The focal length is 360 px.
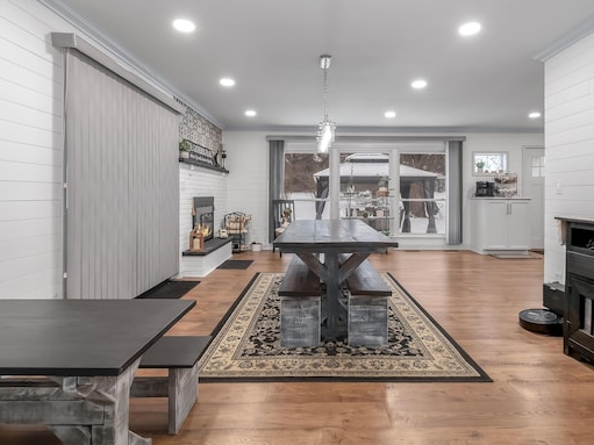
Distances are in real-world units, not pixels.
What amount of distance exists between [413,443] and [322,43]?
123 inches

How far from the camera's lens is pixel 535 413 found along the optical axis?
1727 mm

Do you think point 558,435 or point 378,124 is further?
point 378,124

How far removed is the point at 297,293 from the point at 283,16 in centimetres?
212

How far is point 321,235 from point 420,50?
2.08 m

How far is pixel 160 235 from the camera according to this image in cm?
426

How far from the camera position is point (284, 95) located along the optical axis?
502 cm

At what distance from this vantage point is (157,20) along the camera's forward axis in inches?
116

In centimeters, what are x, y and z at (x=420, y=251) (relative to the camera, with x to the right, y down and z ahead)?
(247, 58, 707)

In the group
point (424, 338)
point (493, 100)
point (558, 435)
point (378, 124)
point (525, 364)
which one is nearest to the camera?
point (558, 435)

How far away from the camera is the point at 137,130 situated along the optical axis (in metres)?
3.72

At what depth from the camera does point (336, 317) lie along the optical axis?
2.74m

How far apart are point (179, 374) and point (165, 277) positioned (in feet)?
9.47

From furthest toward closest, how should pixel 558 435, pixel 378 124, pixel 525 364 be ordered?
pixel 378 124
pixel 525 364
pixel 558 435

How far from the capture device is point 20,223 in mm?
2437

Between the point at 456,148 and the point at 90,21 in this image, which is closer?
the point at 90,21

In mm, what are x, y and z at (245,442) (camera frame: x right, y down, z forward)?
(-216, 950, 1612)

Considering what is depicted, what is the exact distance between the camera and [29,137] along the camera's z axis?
8.20 ft

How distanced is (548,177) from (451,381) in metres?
2.37

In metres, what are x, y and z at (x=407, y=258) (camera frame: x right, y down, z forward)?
(1.96, 0.63, 6.27)

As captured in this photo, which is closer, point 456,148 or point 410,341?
point 410,341

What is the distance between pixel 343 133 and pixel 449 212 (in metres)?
2.66

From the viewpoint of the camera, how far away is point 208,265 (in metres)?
5.14
